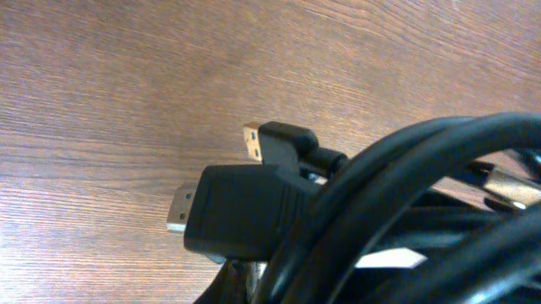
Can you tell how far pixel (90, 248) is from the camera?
The camera sees pixel (90, 248) at a depth of 20.5cm.

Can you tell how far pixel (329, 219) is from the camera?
The camera sees pixel (329, 219) at a depth of 6.1cm.

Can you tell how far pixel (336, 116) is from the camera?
The camera sees pixel (336, 116) at a depth of 25.3cm.

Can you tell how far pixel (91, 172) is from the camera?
The camera sees pixel (91, 172) at a depth of 19.9cm.

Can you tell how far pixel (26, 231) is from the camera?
The camera sees pixel (26, 231) at a depth of 19.1cm.

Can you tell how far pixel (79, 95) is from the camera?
The camera sees pixel (79, 95) at a depth of 19.1cm.

